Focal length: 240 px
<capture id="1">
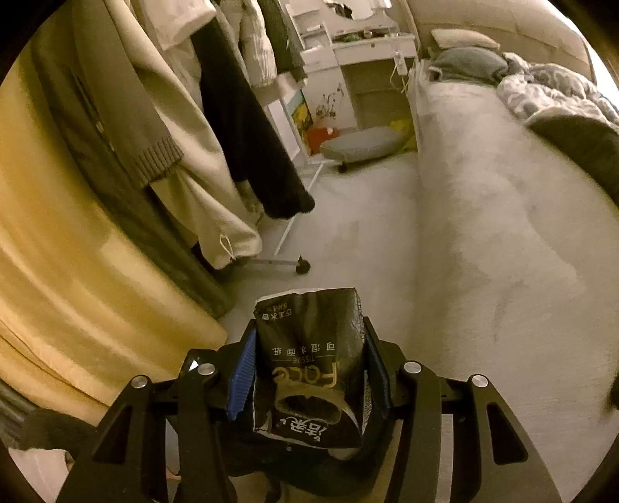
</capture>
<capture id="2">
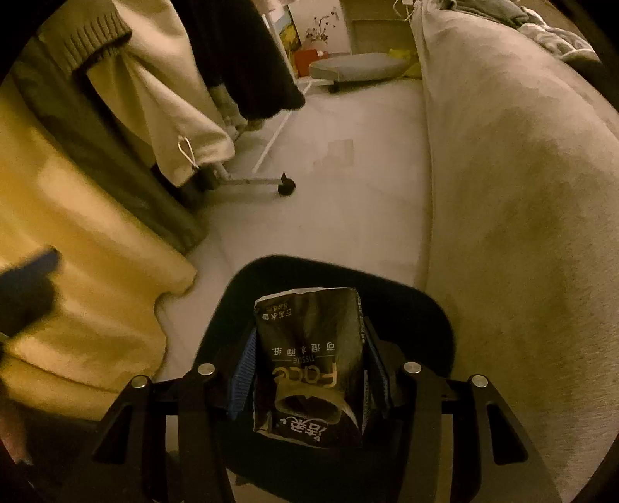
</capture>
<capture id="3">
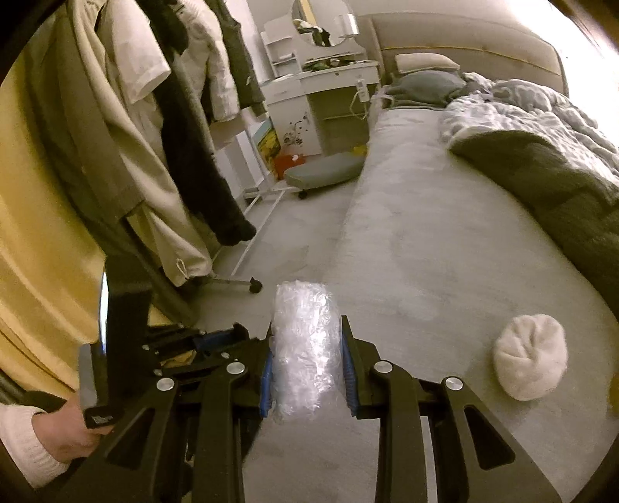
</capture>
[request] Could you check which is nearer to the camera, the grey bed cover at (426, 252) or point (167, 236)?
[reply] the grey bed cover at (426, 252)
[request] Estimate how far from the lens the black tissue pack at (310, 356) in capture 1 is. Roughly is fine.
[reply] 10 centimetres
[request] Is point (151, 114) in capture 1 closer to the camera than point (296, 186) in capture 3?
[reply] yes
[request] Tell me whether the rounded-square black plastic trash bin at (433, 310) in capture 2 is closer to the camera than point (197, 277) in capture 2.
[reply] yes
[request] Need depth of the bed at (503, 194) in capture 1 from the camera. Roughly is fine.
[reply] 20 centimetres
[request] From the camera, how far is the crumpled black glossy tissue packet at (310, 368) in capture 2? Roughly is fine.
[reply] 9 centimetres
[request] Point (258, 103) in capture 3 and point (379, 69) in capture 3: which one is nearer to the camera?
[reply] point (258, 103) in capture 3
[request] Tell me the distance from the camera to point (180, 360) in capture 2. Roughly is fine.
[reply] 52 centimetres
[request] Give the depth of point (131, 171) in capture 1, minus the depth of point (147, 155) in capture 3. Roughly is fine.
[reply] -13 centimetres
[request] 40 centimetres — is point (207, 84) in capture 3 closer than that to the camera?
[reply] no
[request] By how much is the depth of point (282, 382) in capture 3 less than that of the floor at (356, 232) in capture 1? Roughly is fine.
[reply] 77 centimetres
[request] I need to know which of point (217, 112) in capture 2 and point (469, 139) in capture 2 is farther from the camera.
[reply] point (217, 112) in capture 2
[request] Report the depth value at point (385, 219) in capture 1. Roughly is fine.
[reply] 84 centimetres
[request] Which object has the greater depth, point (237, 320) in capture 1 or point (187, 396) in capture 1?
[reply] point (237, 320) in capture 1
